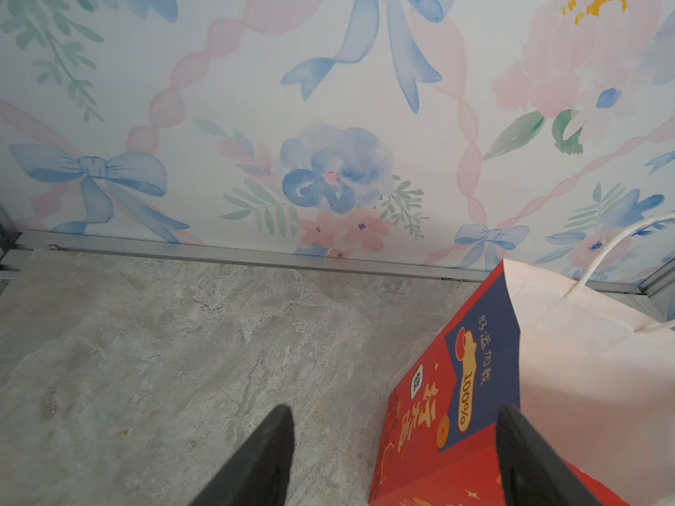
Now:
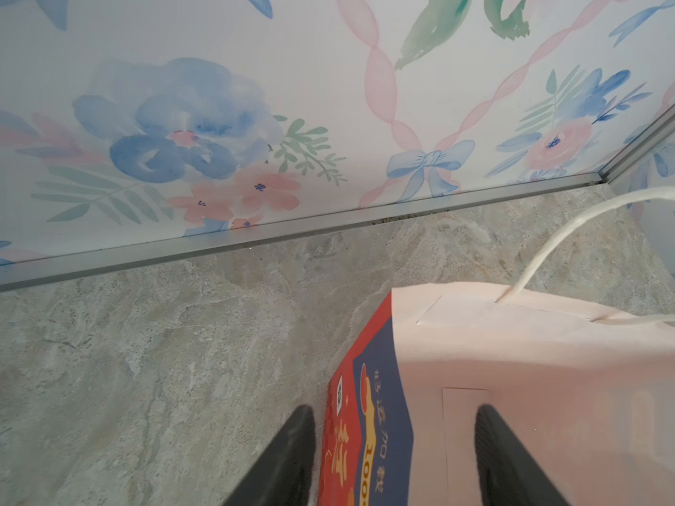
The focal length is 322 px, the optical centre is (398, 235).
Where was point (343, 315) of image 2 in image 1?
[406, 343]
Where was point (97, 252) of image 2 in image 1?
[234, 249]
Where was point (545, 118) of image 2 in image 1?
[590, 221]
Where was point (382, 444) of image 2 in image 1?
[484, 360]
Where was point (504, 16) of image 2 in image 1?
[565, 138]
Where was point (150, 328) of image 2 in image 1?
[262, 311]
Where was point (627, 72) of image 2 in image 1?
[662, 197]
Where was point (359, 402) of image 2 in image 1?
[453, 358]
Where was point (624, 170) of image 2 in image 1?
[663, 287]
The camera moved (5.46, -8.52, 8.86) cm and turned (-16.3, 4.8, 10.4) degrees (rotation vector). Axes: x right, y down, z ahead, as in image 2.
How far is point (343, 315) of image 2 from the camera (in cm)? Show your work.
Same point in image 1: (406, 343)
Lens distortion: small, but non-square pixels can throw off triangulation
Depth ≈ 40.8 cm
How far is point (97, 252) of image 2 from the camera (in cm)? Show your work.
Same point in image 1: (234, 249)
Lens distortion: small
With the camera's turn undone = (234, 249) rotated by (16.3, -4.8, -10.4) degrees = (193, 189)
Shift in x = 193 - 97 = 96 px
Pixels from centre = 193 - 398 = -205 px
Depth = (focal length · move right - pixels from centre · move ahead) / shift = (322 · 5.46 - (-205) · 8.86) / 96 = (1758.12 - (-1816.3)) / 96 = 3574.42 / 96 = 37.2 cm
